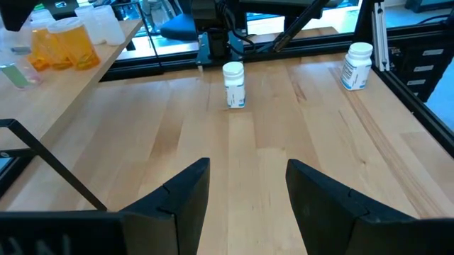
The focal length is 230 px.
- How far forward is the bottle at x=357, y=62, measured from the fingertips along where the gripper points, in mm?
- 358 mm.
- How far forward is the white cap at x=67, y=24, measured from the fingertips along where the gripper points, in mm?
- 256 mm.
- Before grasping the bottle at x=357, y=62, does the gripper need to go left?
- No.
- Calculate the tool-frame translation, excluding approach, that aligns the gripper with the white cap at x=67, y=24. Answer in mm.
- Left: 241 mm, up: 86 mm.
